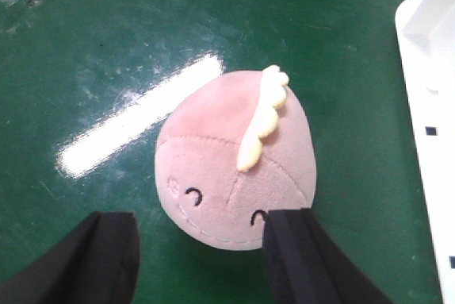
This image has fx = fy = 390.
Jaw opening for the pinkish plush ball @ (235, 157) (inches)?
About 3.0 inches
